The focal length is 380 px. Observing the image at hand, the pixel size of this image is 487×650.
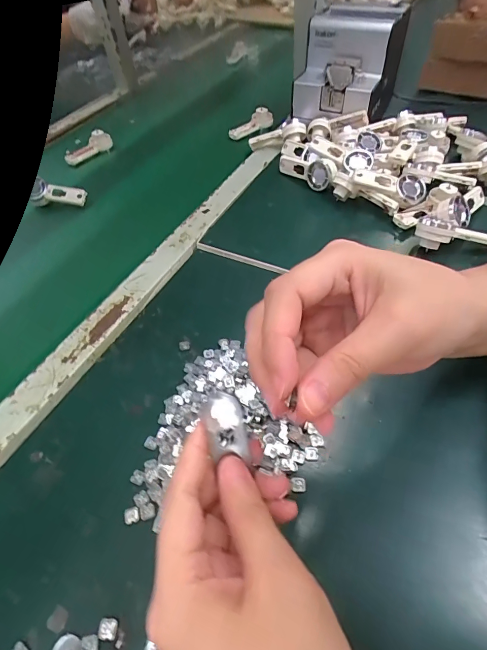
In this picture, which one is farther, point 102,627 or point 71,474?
point 71,474

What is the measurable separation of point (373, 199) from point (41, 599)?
522mm

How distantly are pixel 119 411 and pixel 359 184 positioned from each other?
1.264ft

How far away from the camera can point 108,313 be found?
0.418 m

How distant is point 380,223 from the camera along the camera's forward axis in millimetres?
488

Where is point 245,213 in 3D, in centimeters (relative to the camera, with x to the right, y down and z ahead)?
(0.3, -14.8, 50.4)

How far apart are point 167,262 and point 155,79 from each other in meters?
0.632

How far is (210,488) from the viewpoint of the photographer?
18.0 centimetres

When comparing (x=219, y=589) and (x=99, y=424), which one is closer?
(x=219, y=589)

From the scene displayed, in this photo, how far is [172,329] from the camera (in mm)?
398

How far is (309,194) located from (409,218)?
5.54 inches

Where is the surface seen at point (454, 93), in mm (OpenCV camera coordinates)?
(389, -427, 699)

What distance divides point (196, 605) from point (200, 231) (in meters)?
0.433

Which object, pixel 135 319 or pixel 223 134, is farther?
pixel 223 134

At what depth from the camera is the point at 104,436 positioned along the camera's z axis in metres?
0.329

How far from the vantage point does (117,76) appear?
0.819 meters

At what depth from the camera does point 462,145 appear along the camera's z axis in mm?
547

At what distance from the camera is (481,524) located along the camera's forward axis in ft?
1.080

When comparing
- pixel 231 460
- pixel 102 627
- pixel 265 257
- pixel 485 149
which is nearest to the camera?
pixel 231 460

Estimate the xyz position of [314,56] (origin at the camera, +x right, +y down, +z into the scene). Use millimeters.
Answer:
(110, -415, 586)

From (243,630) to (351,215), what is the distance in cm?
47.7

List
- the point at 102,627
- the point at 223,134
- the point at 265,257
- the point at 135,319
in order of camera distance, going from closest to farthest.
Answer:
1. the point at 102,627
2. the point at 135,319
3. the point at 265,257
4. the point at 223,134

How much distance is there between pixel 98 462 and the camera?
0.314 meters
